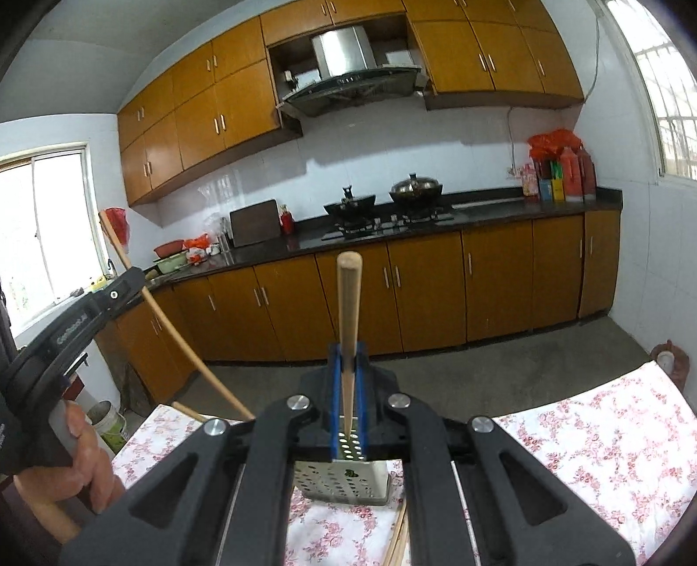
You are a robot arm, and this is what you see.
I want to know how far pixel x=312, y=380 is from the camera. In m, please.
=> 0.09 metres
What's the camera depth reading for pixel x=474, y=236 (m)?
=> 1.24 metres
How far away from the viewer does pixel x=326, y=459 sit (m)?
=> 0.07 metres
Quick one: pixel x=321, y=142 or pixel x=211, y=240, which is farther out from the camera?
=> Pixel x=211, y=240
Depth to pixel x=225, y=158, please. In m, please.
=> 1.67 metres
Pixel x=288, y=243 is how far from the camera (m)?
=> 1.66 metres
